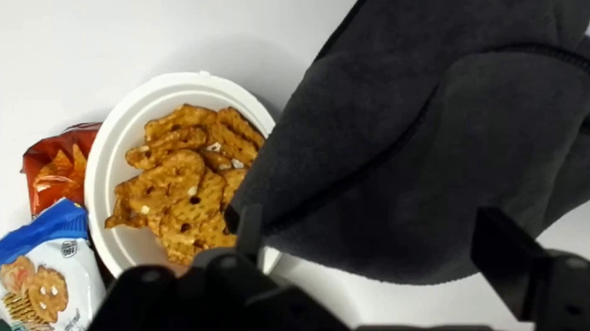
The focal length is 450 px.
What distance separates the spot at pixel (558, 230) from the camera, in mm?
275 millimeters
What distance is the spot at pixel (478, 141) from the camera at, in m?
0.197 meters
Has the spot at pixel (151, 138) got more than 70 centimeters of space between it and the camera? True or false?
False
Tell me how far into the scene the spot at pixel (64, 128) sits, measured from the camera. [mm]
405 millimeters
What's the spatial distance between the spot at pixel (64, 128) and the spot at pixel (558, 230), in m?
0.395 meters
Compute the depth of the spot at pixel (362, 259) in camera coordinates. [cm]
18.8 centimeters
